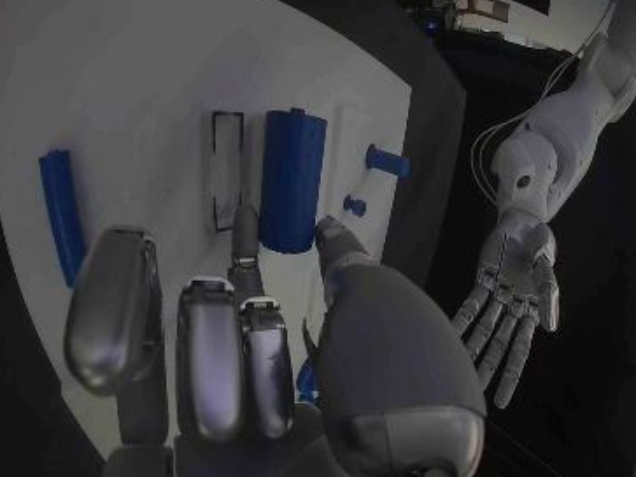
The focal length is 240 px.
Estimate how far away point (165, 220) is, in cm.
11.7
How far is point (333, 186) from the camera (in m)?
0.207
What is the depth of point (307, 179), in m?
0.120
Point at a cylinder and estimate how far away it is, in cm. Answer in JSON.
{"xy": [293, 172], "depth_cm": 11.7}
